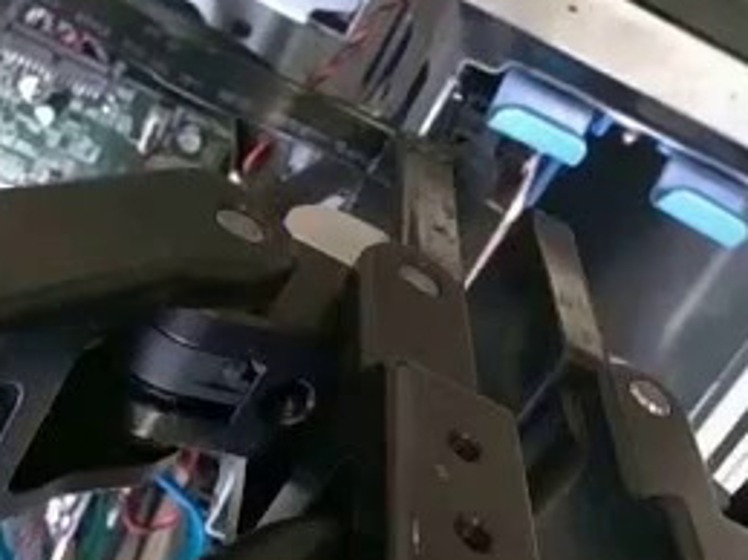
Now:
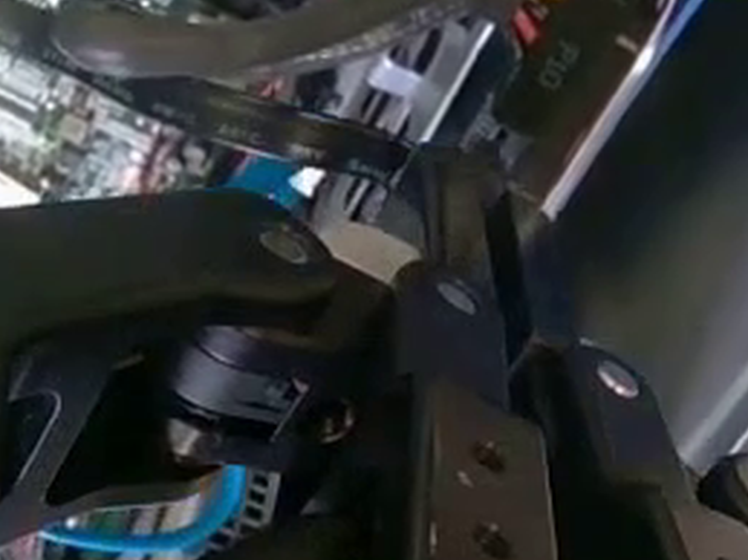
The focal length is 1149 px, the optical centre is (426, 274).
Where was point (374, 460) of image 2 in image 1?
on the gripper
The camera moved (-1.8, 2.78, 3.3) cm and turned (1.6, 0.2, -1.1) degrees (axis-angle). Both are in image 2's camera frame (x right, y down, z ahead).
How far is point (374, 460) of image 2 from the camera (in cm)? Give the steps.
Match in image 1: it moves with the camera, so can't triangulate
Depth by eye ≈ 9.6 cm
